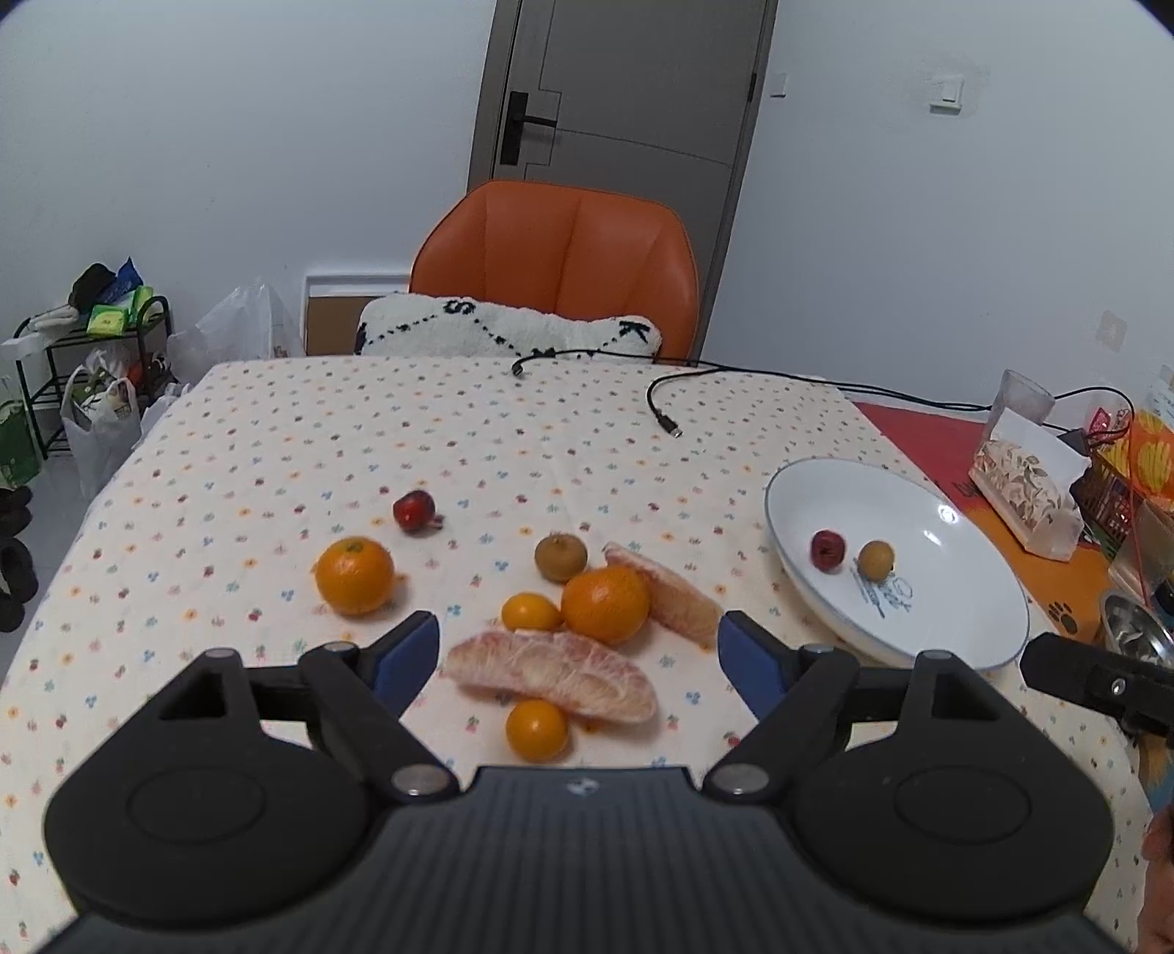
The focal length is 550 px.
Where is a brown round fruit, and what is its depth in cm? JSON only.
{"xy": [560, 556], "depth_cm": 28.6}
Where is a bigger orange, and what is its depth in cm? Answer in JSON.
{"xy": [606, 604], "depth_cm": 24.6}
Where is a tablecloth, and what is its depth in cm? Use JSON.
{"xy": [514, 441], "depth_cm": 41.3}
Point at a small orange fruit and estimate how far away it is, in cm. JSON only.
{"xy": [538, 729], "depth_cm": 20.0}
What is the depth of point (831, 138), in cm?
115.7
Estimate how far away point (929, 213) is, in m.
0.91
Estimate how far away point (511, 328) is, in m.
0.82
